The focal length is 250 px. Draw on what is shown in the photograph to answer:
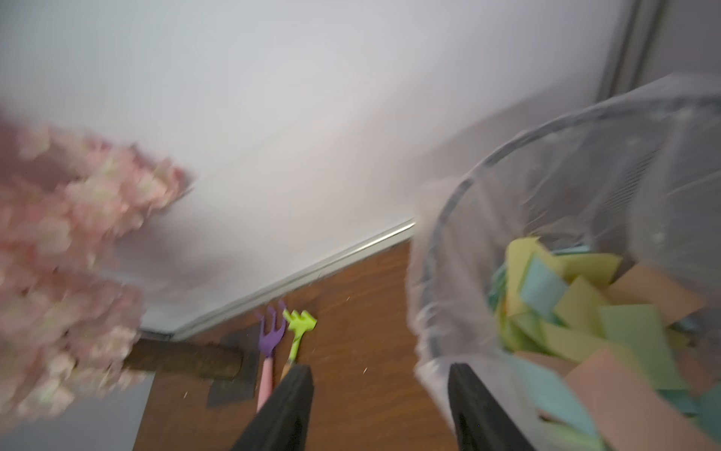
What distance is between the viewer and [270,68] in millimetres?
290

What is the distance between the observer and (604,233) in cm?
24.7

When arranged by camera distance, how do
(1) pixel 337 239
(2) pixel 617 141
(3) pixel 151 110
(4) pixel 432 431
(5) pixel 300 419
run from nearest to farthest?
(5) pixel 300 419, (2) pixel 617 141, (3) pixel 151 110, (4) pixel 432 431, (1) pixel 337 239

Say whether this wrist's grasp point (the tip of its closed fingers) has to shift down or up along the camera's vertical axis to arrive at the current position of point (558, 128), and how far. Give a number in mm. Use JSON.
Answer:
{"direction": "up", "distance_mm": 119}

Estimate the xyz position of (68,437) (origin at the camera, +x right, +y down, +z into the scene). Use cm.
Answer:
(-66.1, 43.4, 56.0)

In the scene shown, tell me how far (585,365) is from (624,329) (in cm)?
9.3

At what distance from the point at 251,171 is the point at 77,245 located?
213 millimetres

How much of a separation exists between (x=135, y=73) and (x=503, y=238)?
421mm

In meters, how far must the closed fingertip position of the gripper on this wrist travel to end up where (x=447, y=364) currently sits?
0.079

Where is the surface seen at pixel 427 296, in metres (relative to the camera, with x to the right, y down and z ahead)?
(0.043, 0.045, 0.175)

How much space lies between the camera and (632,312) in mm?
250

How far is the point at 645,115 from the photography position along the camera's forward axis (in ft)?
0.539

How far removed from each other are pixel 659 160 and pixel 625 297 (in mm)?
161

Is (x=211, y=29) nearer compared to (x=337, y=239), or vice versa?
(x=211, y=29)

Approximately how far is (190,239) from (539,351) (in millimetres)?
539

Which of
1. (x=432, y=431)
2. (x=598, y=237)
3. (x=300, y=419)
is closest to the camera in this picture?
(x=300, y=419)

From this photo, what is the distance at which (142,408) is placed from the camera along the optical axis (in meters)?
0.679

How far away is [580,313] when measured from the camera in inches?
10.58

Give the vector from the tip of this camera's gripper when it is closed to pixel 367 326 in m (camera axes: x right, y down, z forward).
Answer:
(0.003, 0.123, 0.378)

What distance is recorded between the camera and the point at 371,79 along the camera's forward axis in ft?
1.041

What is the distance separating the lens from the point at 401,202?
1.574 feet

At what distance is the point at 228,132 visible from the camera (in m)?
0.332

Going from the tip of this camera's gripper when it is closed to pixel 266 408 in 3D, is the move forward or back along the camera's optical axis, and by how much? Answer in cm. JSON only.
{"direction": "back", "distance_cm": 2.6}

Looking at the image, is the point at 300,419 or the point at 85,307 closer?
the point at 300,419

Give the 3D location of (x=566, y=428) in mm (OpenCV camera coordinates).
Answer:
(156, 147, 196)

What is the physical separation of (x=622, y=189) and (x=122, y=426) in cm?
105.4

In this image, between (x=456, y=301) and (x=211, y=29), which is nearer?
(x=456, y=301)
